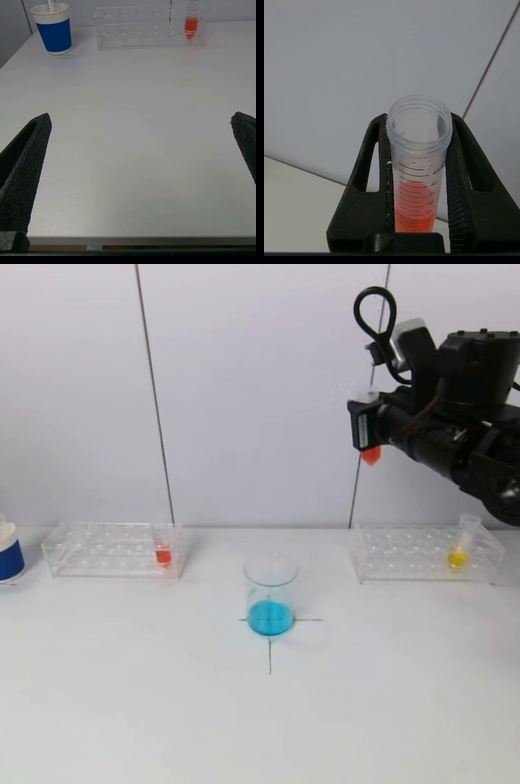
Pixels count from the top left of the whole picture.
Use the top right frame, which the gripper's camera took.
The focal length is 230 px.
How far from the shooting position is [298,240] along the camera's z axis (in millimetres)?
362

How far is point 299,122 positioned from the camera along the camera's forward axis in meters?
0.399

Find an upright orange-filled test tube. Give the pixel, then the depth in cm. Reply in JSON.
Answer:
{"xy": [417, 170], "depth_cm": 11.0}

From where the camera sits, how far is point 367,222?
71 mm

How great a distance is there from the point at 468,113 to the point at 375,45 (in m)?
0.150

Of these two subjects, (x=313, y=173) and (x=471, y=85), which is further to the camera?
(x=313, y=173)

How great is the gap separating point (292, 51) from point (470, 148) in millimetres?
304

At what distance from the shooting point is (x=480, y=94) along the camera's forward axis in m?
0.289

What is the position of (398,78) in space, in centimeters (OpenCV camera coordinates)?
(0.8, -6.5, 30.6)

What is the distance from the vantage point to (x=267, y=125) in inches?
16.69

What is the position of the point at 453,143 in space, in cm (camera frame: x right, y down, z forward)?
(2.7, 0.7, 10.3)

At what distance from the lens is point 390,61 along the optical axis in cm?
29.5

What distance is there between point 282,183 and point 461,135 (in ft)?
1.362

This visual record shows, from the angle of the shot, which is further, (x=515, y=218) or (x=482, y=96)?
(x=482, y=96)

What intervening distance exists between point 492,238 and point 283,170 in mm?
465

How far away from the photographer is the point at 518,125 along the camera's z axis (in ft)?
0.982

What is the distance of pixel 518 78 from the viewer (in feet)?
0.875

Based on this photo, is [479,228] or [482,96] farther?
[482,96]
